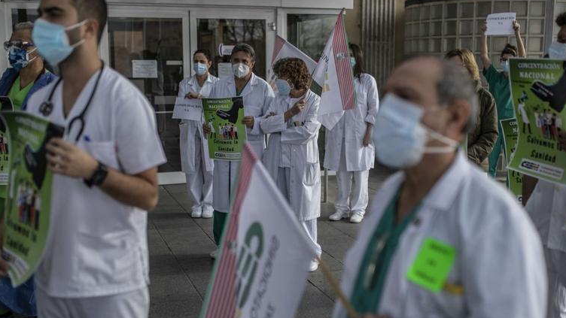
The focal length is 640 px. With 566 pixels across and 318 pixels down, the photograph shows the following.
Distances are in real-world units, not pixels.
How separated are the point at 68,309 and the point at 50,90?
36.1 inches

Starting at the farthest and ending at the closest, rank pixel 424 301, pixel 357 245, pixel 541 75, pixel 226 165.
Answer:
pixel 226 165 → pixel 541 75 → pixel 357 245 → pixel 424 301

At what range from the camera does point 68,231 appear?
2.46 m

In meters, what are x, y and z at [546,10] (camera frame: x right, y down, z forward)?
(4.85, -2.74, 11.82)

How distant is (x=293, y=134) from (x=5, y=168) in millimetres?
2617

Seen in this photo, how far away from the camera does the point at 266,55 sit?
1111 centimetres

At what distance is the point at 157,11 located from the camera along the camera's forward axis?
1049cm

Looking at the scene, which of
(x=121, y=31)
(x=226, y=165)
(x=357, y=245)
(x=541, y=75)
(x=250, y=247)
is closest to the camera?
(x=357, y=245)

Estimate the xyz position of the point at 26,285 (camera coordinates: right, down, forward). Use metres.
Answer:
(-1.86, 0.92, 4.68)

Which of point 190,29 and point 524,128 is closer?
point 524,128

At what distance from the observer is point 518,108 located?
11.4ft

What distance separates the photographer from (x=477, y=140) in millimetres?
5545

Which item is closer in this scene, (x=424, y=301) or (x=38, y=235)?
(x=424, y=301)

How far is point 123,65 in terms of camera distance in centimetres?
1056

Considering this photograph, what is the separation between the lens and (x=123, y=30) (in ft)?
34.3

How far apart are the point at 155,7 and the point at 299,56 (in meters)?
4.14

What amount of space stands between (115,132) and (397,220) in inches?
47.2

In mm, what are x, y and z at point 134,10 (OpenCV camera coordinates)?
(-2383, -2378, 10375)

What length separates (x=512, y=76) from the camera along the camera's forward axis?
3.45 m

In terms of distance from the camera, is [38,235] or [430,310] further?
[38,235]

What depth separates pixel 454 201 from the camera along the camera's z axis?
1.66m

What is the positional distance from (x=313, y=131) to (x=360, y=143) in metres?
2.48

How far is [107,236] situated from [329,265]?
4074mm
